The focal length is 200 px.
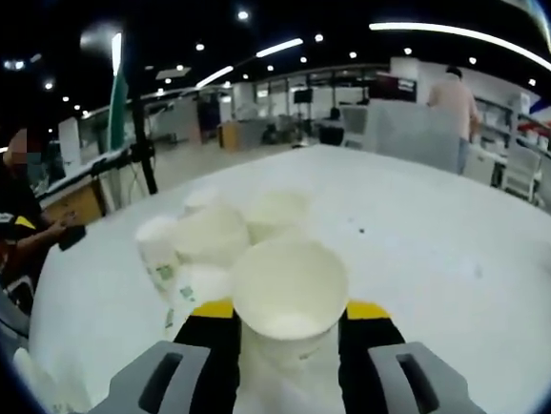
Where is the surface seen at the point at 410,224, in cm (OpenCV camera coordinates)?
(23.4, 3.0, 29.5)

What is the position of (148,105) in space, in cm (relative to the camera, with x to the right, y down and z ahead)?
(-382.7, -301.7, 457.8)

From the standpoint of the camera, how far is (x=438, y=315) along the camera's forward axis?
13.6 cm

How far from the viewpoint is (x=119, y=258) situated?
25.9cm

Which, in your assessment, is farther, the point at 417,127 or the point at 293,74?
the point at 293,74

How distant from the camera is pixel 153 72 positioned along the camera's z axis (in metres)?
3.616

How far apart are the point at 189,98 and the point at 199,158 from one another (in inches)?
80.00

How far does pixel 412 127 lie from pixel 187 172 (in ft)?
13.158

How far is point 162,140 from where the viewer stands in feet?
15.990

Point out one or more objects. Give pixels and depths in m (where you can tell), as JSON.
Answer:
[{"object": "paper cup", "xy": [166, 264], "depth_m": 0.171}, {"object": "gripped cup", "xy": [287, 299]}]

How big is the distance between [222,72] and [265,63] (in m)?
1.248

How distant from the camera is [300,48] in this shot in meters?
3.953

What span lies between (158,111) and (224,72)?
7.289 feet

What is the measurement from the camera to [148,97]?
4475 mm

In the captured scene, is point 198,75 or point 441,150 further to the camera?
point 198,75

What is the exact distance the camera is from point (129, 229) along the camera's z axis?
0.345 m

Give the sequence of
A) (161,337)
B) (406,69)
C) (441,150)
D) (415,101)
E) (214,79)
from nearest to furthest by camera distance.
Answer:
(161,337) < (441,150) < (415,101) < (406,69) < (214,79)

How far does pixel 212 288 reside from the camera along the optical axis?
0.434 ft
